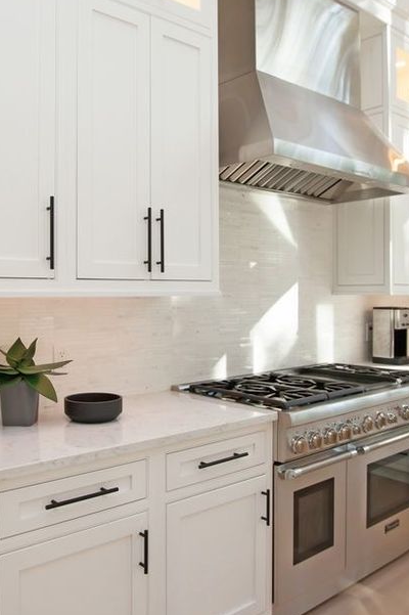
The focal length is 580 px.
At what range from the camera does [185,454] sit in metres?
2.08

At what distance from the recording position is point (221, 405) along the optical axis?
8.17ft

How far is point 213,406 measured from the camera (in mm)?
2467

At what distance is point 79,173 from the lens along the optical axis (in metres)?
1.99

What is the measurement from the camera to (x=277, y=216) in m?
3.33

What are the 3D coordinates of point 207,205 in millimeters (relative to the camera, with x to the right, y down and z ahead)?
(8, -430, 2420)

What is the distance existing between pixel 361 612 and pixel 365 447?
2.30 ft

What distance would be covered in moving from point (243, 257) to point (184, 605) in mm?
1708

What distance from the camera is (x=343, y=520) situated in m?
2.72

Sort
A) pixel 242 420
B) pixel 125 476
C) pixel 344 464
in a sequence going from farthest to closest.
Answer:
1. pixel 344 464
2. pixel 242 420
3. pixel 125 476

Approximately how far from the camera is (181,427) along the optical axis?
6.87ft

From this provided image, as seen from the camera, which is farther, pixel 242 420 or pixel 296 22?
pixel 296 22

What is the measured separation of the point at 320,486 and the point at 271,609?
1.72 ft

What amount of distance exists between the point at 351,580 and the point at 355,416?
0.78 metres

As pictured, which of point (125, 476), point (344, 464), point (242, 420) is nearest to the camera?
point (125, 476)

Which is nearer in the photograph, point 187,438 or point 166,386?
point 187,438

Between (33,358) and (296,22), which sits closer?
(33,358)

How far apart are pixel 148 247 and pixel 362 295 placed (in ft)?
6.74

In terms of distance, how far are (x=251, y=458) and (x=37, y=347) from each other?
0.96 m

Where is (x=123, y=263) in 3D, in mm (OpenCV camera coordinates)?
(-301, -164, 2127)

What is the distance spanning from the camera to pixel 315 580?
260 cm

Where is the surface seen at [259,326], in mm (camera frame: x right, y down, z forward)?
(299, 102, 3264)

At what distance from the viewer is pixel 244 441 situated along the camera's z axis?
2281 millimetres
